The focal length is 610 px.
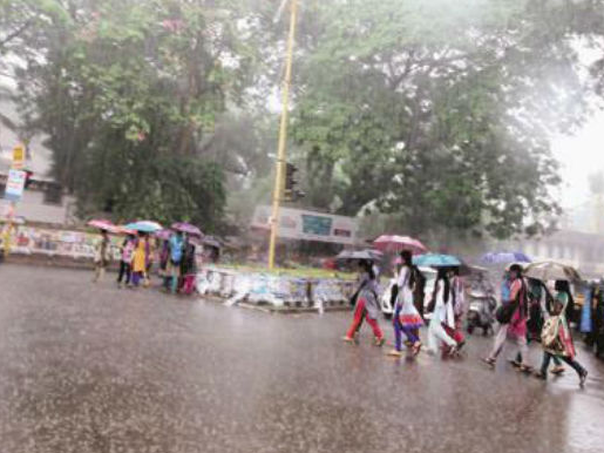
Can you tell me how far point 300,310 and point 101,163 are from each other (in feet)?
60.7

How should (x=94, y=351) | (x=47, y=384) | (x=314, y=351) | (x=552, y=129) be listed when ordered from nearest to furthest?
(x=47, y=384)
(x=94, y=351)
(x=314, y=351)
(x=552, y=129)

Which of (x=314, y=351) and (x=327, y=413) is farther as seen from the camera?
(x=314, y=351)

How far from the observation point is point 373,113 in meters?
28.1

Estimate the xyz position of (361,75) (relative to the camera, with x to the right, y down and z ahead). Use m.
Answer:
(2.73, -7.02, 28.92)

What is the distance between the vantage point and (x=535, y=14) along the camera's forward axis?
22149mm

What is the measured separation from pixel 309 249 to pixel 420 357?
77.7 ft

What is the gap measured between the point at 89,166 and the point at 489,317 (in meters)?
23.0

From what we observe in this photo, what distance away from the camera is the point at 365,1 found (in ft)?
88.6

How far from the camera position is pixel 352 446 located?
5.22 m

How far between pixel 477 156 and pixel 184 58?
581 inches

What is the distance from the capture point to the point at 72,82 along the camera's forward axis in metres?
25.1

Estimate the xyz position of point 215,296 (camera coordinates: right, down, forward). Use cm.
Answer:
(-246, 198, 1717)

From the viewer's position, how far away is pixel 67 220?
3421 centimetres

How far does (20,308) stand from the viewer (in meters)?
10.5

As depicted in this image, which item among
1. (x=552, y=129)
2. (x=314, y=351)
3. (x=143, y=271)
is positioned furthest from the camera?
(x=552, y=129)

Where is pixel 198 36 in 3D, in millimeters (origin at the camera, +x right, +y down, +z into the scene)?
(-4499, -8265, 26206)

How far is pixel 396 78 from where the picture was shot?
3004cm

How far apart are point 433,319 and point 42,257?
18605mm

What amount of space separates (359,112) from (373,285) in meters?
17.8

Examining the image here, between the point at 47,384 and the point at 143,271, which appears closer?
the point at 47,384

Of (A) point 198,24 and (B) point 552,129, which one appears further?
(B) point 552,129

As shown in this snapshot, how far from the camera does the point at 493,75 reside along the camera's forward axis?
27.2m
